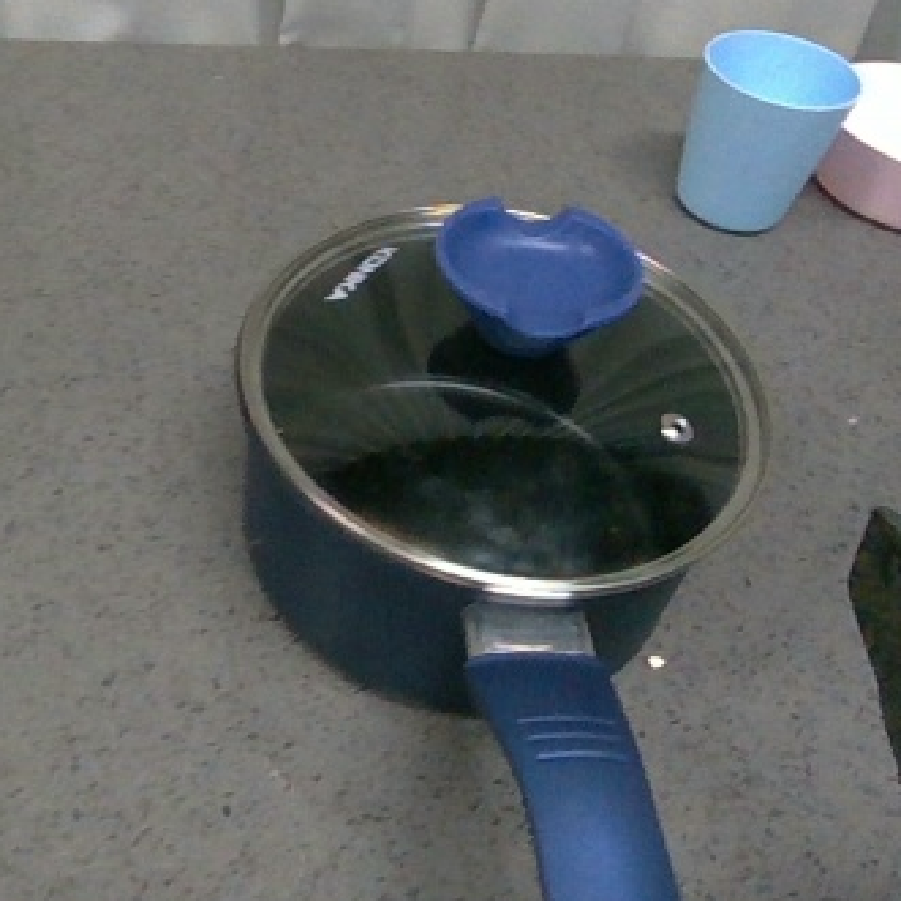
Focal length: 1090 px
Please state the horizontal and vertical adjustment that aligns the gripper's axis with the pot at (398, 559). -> 0.7 in right and 5.2 in down.
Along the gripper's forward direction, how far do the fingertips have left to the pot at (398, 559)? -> Approx. 5.8 in.
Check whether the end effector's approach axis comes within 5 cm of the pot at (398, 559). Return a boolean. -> False
